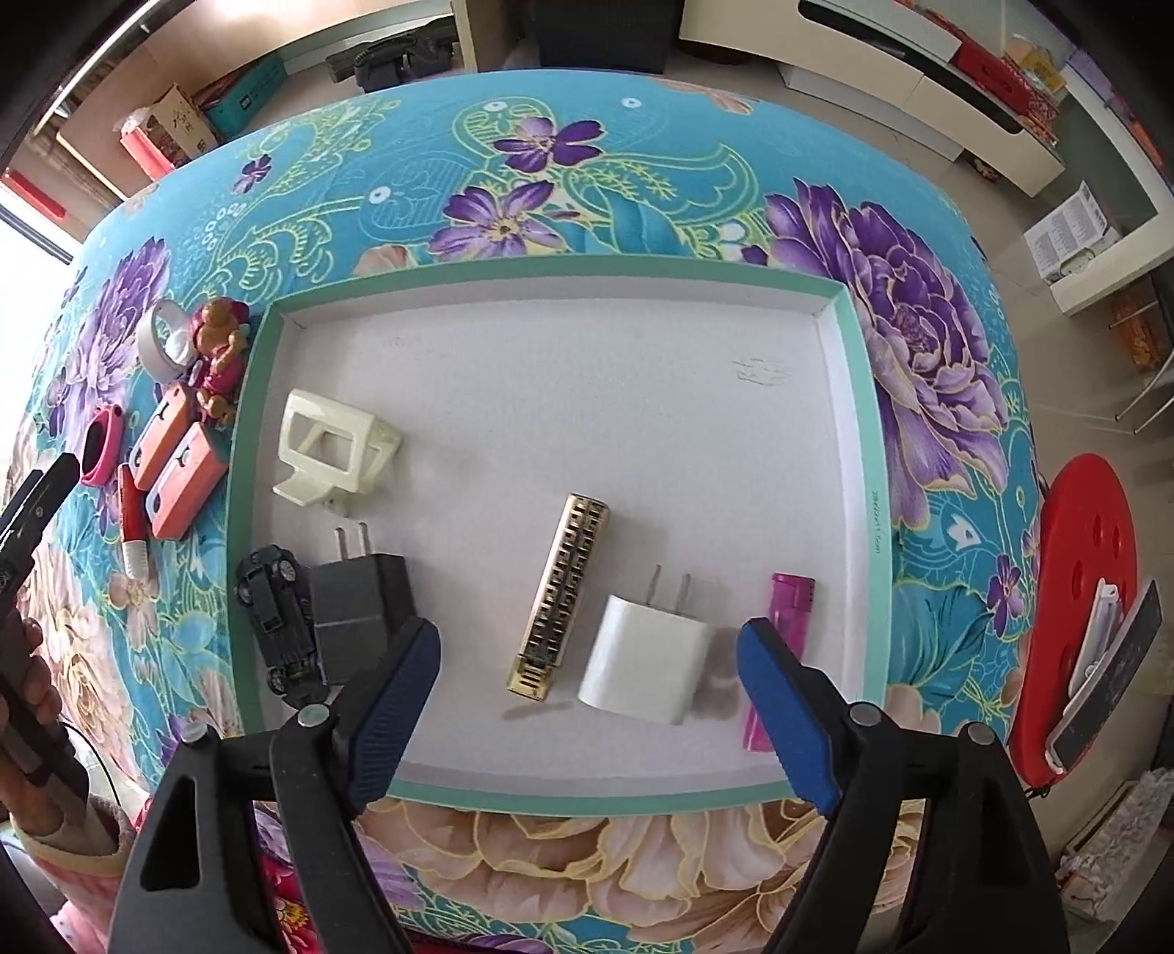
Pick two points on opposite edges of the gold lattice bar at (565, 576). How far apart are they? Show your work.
Physical span ≈ 8.1 cm
Opposite edges: (525, 697), (591, 498)
Span in the image = sqrt((591 - 525)^2 + (697 - 498)^2) = 210 px
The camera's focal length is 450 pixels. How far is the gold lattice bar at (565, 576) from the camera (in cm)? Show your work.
Distance = focal length * physical span / span in the image = 450 * 8.1 / 210 = 17.4 cm
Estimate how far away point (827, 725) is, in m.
0.066
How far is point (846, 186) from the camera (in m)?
0.208
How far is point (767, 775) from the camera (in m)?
0.175
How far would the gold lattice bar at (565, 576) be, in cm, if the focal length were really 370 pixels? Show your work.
Distance = focal length * physical span / span in the image = 370 * 8.1 / 210 = 14.3 cm
